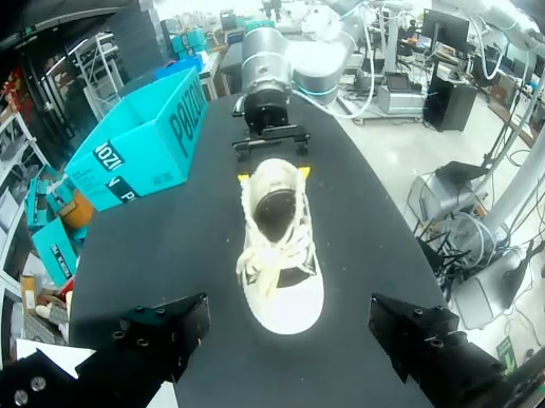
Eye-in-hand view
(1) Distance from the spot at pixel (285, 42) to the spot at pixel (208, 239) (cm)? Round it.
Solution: 45
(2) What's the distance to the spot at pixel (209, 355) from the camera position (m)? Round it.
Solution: 0.23
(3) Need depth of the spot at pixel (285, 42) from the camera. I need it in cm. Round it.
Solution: 41
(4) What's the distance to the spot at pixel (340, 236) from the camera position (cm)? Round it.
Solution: 32
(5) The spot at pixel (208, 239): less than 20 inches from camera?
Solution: yes
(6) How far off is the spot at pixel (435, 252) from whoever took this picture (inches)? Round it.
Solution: 33
